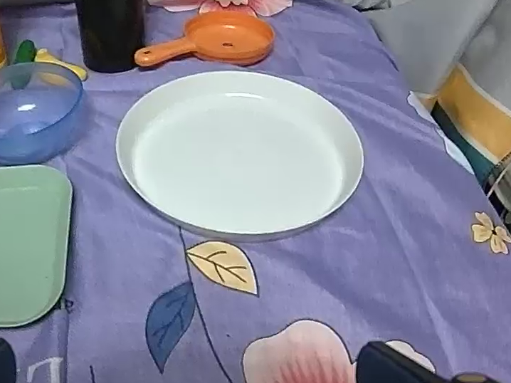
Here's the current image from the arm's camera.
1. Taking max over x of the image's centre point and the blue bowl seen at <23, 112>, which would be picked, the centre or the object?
the centre
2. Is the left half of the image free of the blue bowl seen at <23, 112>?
no
